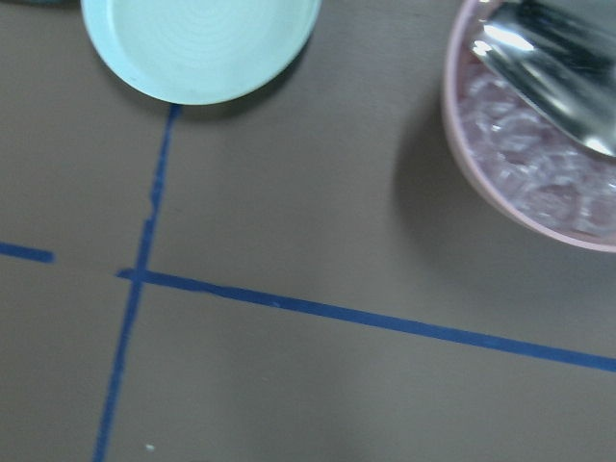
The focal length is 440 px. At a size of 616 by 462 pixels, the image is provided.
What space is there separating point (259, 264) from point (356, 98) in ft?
0.50

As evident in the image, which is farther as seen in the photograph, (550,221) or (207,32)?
(207,32)

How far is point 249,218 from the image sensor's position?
35.5cm

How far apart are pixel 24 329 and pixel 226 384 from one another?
0.562ft

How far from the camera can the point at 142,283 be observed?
356 mm

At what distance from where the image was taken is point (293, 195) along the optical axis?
35.4 centimetres

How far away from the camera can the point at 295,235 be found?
1.159ft

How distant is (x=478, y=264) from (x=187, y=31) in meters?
0.30

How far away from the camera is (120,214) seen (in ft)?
1.18

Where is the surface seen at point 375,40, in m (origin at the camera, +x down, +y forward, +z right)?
(-0.151, 0.356, 0.053)

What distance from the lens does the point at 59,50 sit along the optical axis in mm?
367

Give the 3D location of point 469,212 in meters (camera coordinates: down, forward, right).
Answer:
(-0.014, 0.348, 0.125)

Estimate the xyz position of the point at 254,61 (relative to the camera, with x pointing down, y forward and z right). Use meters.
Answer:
(-0.133, 0.352, -0.043)

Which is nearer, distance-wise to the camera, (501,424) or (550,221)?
(550,221)

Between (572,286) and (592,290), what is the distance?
1.6 centimetres

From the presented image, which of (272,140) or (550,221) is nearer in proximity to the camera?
(550,221)

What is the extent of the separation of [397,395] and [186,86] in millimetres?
295

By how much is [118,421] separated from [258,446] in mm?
113

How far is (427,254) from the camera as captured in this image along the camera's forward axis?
34.8cm

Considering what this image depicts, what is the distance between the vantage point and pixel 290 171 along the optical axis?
0.35m

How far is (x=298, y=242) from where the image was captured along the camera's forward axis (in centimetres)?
35.3
